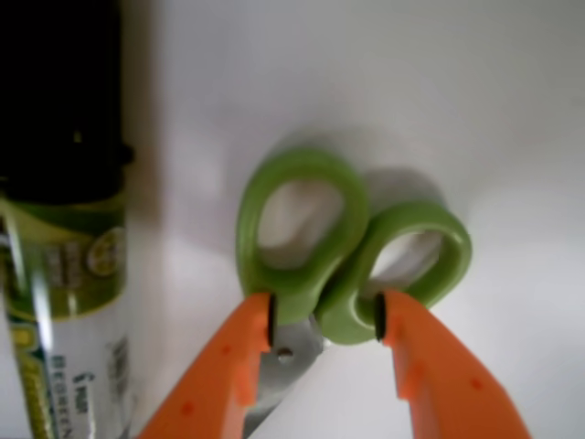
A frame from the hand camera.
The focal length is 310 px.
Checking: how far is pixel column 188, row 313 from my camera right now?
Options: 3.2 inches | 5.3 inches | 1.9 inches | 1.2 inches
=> 3.2 inches
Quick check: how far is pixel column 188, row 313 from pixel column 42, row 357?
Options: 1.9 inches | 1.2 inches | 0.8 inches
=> 1.2 inches
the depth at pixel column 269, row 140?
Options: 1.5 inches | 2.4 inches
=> 2.4 inches
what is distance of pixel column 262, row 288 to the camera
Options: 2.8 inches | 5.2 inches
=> 2.8 inches
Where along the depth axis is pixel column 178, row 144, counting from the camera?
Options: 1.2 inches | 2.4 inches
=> 2.4 inches
